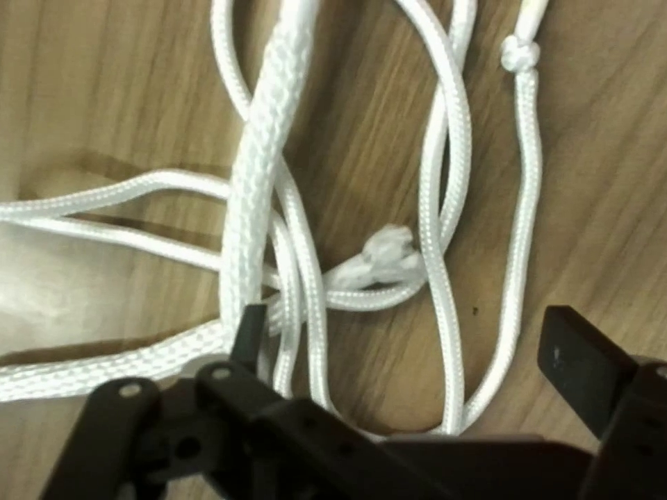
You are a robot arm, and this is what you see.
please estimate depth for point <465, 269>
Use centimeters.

Maybe 18.3 cm.

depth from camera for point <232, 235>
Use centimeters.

Somewhere near 15.8 cm.

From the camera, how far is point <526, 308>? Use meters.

Point <526, 308> sits about 0.187 m away.

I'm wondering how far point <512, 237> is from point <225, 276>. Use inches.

Straight line: 3.9 in.

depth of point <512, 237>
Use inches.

Close to 7.0 in.

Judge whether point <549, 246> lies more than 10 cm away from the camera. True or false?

True

